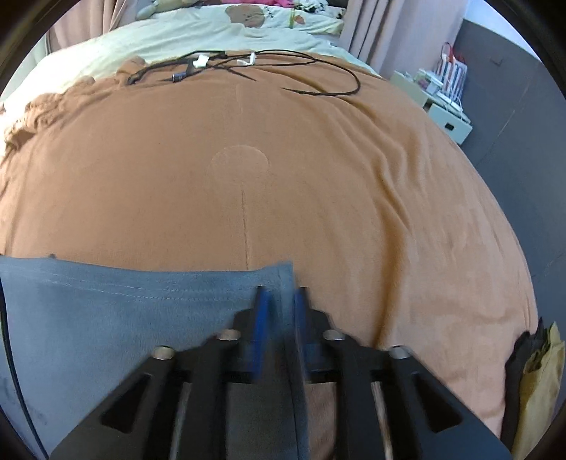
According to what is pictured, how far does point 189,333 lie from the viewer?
0.105 m

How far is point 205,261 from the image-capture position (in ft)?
0.434

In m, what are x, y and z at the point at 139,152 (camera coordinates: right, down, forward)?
(-0.132, -0.080, 0.167)

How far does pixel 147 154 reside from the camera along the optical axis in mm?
167

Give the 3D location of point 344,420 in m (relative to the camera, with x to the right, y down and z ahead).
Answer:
(0.015, 0.046, 0.043)

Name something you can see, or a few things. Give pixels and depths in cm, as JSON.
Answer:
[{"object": "garment", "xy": [124, 311], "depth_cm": 10.3}, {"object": "white storage box", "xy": [442, 110], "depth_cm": 76.6}]

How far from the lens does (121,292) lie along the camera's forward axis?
10.8 centimetres

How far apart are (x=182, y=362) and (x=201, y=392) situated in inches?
0.77

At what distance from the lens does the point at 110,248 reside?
0.123 metres

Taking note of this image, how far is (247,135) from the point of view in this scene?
19.4 centimetres

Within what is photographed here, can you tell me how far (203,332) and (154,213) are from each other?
91mm

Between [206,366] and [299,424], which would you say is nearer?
[206,366]

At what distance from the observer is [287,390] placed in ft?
0.320

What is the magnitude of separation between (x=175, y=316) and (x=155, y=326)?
1.4 centimetres

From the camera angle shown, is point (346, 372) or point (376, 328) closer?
point (346, 372)

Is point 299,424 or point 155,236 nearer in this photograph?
point 299,424

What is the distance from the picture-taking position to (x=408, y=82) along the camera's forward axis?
879mm

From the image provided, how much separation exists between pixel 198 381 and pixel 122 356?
0.070 metres
